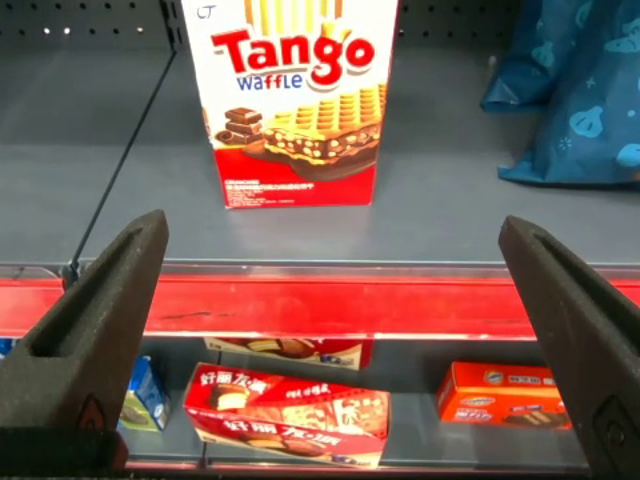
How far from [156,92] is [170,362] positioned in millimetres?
401

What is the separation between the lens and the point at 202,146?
1.054ft

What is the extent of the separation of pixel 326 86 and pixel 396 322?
0.136 meters

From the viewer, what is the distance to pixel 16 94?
0.365 metres

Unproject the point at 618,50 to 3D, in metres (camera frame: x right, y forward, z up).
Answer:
(0.162, 0.242, 0.104)

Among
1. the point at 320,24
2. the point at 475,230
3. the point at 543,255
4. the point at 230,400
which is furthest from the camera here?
the point at 230,400

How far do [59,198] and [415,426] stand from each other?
0.501m

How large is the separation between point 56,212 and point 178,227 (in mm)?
82

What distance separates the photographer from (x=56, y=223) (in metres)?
0.267

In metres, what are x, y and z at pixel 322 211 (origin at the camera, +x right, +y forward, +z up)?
(0.000, 0.276, 0.018)

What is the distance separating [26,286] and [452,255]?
24.6 cm

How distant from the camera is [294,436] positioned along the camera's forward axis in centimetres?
49.4

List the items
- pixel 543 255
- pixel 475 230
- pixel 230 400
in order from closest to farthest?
pixel 543 255, pixel 475 230, pixel 230 400

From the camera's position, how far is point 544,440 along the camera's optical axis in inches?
22.24

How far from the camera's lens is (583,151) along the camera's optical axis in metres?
0.260

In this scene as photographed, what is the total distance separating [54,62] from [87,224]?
9.17 inches

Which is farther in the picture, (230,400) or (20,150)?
(230,400)

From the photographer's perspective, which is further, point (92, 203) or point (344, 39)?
point (92, 203)

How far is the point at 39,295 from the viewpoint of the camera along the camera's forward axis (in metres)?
0.247

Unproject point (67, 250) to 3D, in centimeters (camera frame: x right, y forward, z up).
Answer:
(-15.1, 25.3, -0.6)

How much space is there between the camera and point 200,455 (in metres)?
0.548

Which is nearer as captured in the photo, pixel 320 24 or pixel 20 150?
pixel 320 24

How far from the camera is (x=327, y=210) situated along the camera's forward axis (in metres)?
0.277
